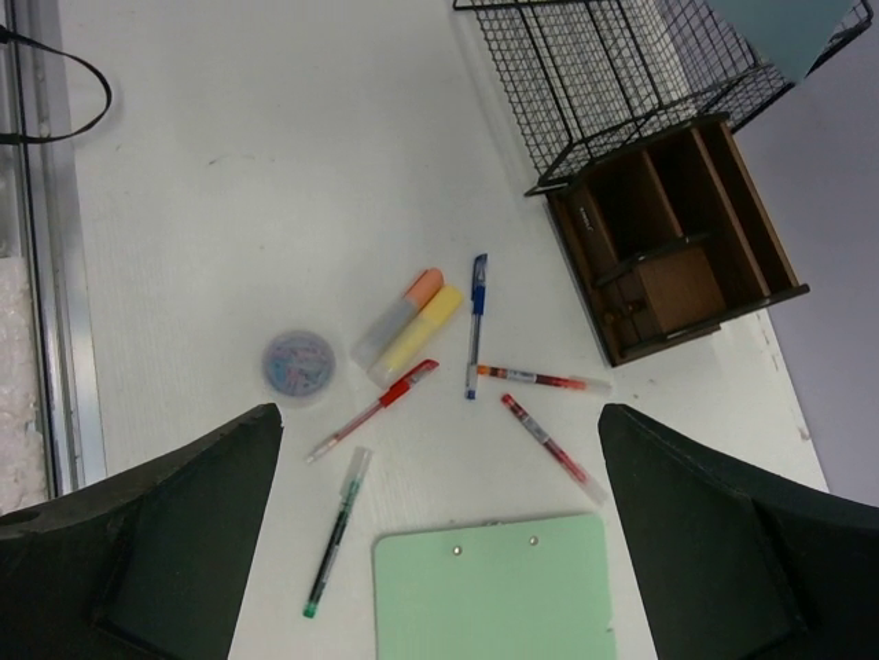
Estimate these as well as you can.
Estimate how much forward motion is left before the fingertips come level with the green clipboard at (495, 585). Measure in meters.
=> 0.07 m
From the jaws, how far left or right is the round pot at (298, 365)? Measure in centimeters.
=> Left: 12 cm
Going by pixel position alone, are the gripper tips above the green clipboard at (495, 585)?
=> Yes
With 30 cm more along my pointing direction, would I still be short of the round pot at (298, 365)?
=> No
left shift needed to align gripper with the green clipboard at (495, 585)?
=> No
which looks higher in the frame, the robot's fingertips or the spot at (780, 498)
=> The robot's fingertips
